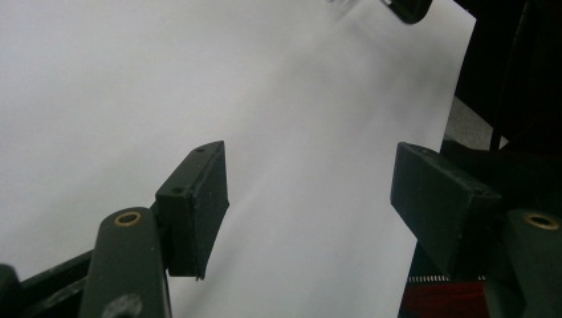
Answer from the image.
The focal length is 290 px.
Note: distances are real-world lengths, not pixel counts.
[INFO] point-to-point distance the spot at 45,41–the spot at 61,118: 2.3 inches
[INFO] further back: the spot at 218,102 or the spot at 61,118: the spot at 218,102
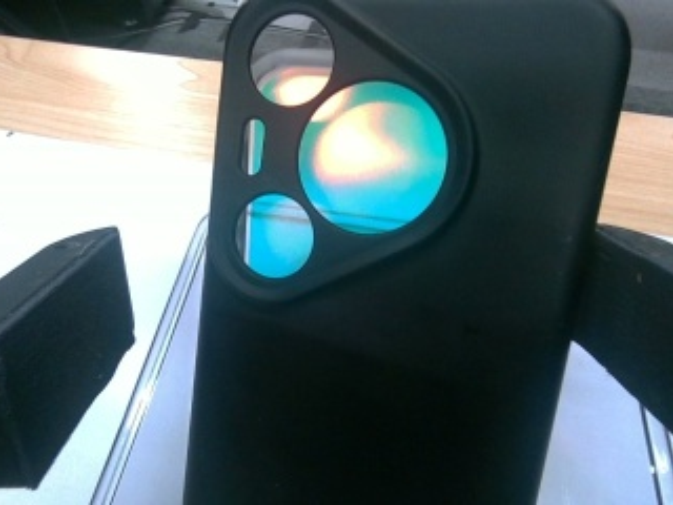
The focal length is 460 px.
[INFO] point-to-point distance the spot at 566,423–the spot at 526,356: 3.2 inches
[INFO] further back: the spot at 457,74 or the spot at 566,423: the spot at 566,423
